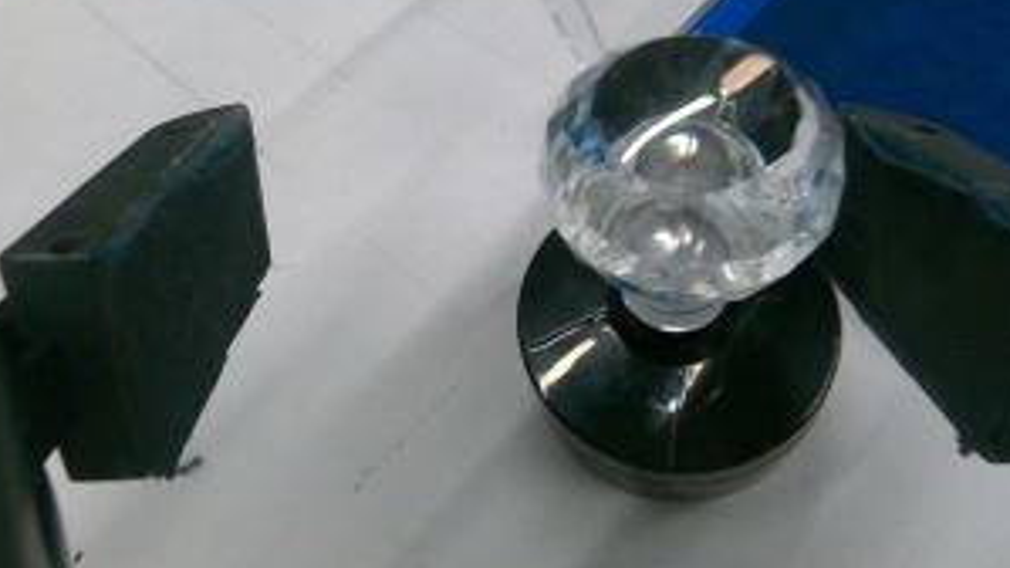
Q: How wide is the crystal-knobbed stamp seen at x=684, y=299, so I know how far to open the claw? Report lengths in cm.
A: Approx. 4.7 cm
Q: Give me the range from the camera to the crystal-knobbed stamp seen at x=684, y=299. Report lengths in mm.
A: Approx. 87 mm
